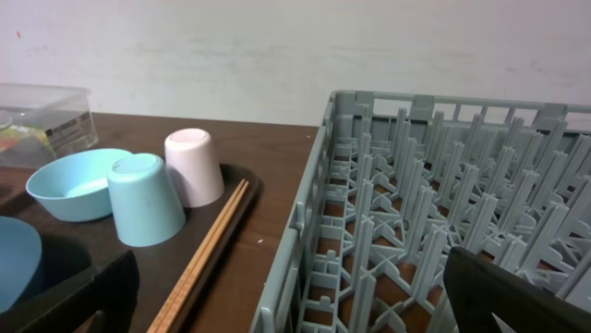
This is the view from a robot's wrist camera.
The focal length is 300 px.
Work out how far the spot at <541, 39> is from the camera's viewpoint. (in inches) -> Maybe 18.8 inches.
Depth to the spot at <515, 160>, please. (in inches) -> I'd estimate 18.9 inches.
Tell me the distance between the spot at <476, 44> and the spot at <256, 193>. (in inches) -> ~17.3 inches
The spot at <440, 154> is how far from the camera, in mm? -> It's about 466 millimeters away.
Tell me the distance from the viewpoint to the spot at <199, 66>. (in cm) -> Roughly 60.3 centimeters from the viewpoint.
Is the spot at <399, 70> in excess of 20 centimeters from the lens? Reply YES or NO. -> YES
